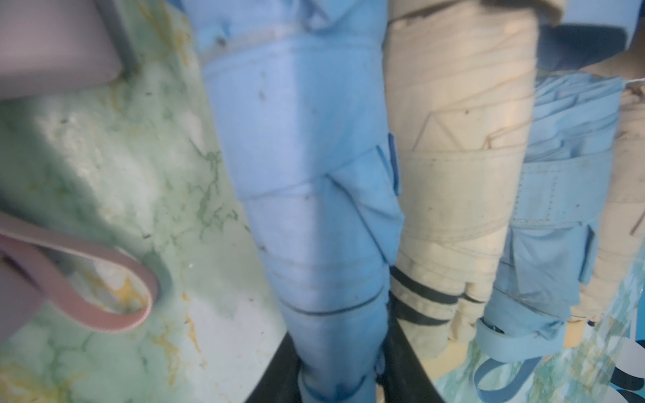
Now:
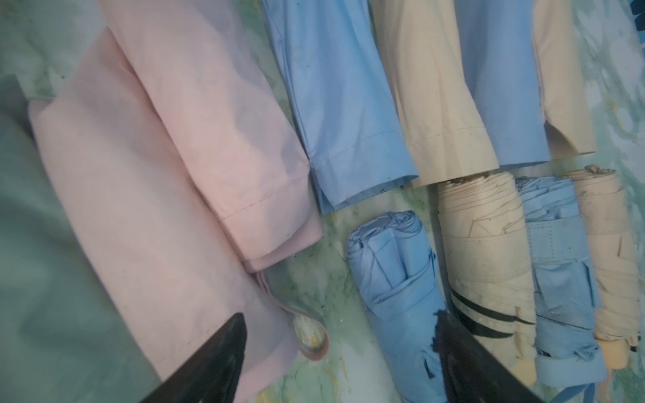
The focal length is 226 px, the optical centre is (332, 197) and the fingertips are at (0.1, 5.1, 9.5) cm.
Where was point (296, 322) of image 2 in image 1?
[74, 261]
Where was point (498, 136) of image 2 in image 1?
out of view
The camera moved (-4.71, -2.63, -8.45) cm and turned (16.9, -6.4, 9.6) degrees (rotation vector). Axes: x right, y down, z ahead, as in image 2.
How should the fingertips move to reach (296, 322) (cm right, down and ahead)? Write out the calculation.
In image 1: (74, 261)
Lens distortion: small
Corrected for the turn = (74, 261) rotated by (-16.9, 6.4, -9.6) degrees = (111, 374)
Shift in x = 111 − 296 = -185 px
Pixels from centre = 111 − 332 = -221 px
Depth = (focal length × move right − pixels from centre × move ahead) ÷ shift = (226 × (-4.71) − (-221) × (-8.45)) ÷ (-185) = (-1064.46 − 1867.45) ÷ (-185) = -2931.91 ÷ (-185) = 15.8 cm
Right of the camera ≈ -2.6 cm
Down from the camera ≈ 8.2 cm
Offset = (right, down, depth) − fingertips = (-2.6, 8.2, 15.8) − (0.1, 5.1, 9.5) = (-2.7, 3.1, 6.3) cm
Between the fingers? no
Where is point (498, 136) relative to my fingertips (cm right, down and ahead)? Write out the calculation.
In image 1: out of view, so can't triangulate
Estimated depth ≈ 17.3 cm
Right of the camera ≈ 12.7 cm
Down from the camera ≈ -4.4 cm
Offset = (right, down, depth) − fingertips = (12.7, -4.4, 17.3) − (0.1, 5.1, 9.5) = (12.6, -9.5, 7.8) cm
Between the fingers? no
